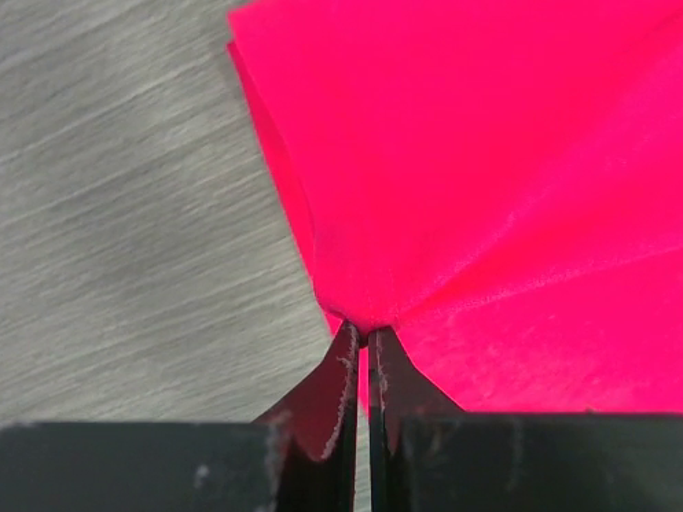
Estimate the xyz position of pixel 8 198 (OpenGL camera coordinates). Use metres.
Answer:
(-0.140, 0.024, -0.237)

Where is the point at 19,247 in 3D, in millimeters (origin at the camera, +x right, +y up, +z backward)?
(-139, 3, -242)

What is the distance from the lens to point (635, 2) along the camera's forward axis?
0.623 ft

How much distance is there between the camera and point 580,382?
0.227 metres

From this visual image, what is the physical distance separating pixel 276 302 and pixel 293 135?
2.85 inches

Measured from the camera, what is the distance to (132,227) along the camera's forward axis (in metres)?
0.235

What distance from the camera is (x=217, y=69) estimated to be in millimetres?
214

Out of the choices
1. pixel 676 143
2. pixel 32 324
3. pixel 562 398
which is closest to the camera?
pixel 676 143

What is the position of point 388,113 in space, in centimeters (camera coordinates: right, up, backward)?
(1.8, 5.5, -20.8)

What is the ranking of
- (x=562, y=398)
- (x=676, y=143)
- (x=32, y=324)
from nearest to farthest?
1. (x=676, y=143)
2. (x=562, y=398)
3. (x=32, y=324)

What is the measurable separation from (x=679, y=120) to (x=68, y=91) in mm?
238

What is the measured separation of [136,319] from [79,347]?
0.032 metres

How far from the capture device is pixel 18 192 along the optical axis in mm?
236

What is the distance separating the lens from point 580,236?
210 mm

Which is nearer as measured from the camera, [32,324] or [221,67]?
[221,67]

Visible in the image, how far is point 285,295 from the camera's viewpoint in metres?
0.236

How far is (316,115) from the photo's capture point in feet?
0.687

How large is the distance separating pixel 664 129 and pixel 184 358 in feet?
0.727

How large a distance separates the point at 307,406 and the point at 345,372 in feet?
0.062

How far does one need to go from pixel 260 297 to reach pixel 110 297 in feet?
0.219

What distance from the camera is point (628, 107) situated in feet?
0.637

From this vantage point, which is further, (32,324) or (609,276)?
(32,324)

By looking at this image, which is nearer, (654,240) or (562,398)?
(654,240)
